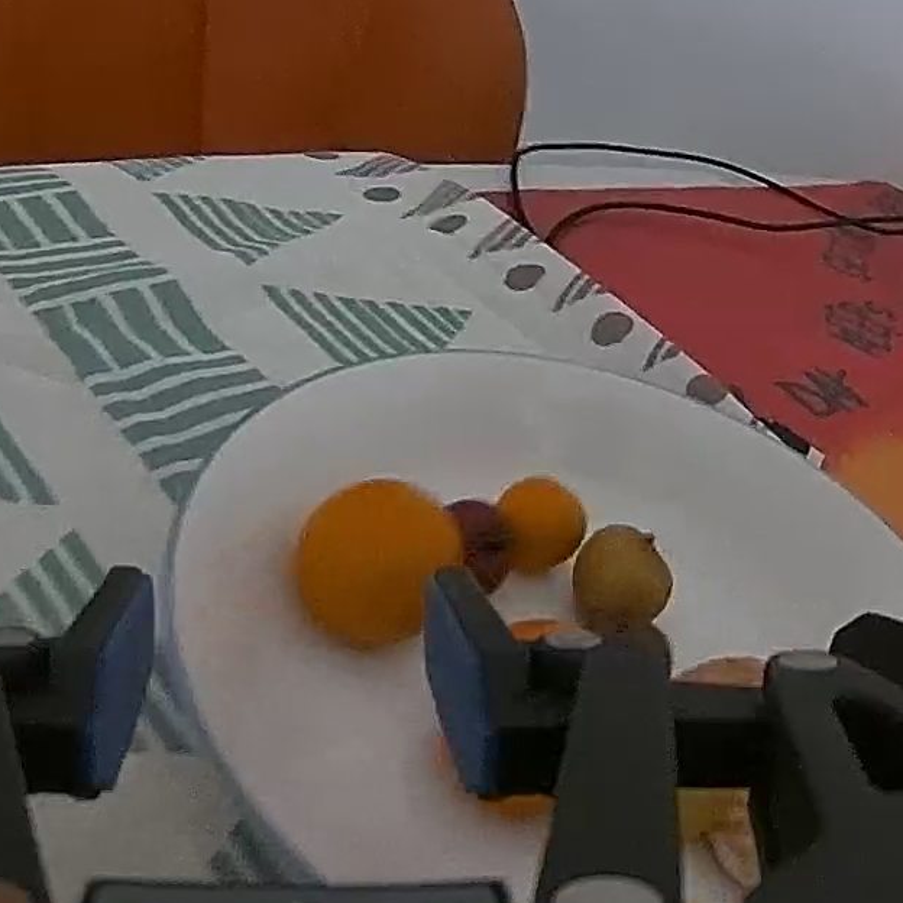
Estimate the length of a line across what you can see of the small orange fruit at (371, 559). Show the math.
Physical size ≈ 3.7 cm
Edge pixels: (327, 630), (416, 488)
Size in pixels = √((416 - 327)² + (630 - 488)²) = 168 px
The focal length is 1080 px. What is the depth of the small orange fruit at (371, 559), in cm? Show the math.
Distance = focal length × physical size / size in pixels = 1080 × 3.7 / 168 = 23.8 cm
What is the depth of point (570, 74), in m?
1.074
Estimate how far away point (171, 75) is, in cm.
71.8
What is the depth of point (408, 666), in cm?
23.9
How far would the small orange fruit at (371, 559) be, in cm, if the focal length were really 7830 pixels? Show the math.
Distance = focal length × physical size / size in pixels = 7830 × 3.7 / 168 = 172.4 cm
